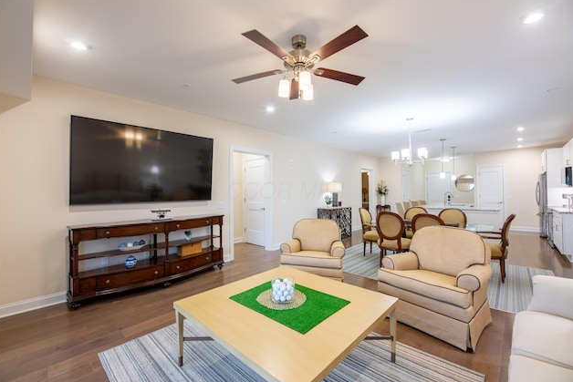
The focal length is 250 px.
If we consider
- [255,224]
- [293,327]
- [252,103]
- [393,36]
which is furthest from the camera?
[255,224]

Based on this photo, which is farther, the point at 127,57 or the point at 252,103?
the point at 252,103

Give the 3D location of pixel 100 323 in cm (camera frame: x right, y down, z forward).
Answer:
(-194, 138, 260)

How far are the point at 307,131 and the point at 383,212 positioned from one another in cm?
257

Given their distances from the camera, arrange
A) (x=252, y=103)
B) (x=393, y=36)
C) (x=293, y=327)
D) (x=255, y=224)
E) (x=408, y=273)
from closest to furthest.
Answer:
(x=293, y=327), (x=393, y=36), (x=408, y=273), (x=252, y=103), (x=255, y=224)

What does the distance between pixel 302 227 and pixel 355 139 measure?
3517 mm

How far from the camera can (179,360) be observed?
1985 mm

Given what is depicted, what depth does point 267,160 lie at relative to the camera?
18.7 feet

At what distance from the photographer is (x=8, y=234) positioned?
9.12 feet

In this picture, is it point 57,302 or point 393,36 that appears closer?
point 393,36

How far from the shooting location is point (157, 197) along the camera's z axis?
12.5 ft

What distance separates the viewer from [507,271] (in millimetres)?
4122

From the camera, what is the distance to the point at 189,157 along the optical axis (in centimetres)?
416

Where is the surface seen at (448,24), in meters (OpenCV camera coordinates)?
(1.33, -1.38, 2.05)

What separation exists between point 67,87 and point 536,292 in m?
5.23

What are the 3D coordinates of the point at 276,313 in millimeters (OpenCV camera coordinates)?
(-79, 916, 1866)

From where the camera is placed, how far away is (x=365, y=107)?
4043 mm

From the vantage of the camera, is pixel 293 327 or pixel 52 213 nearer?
pixel 293 327

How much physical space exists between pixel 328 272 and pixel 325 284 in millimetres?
897

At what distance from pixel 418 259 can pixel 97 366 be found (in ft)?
10.6

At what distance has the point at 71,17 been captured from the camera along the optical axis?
1952 mm

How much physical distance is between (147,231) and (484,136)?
761 cm

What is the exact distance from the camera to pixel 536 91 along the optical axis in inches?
135
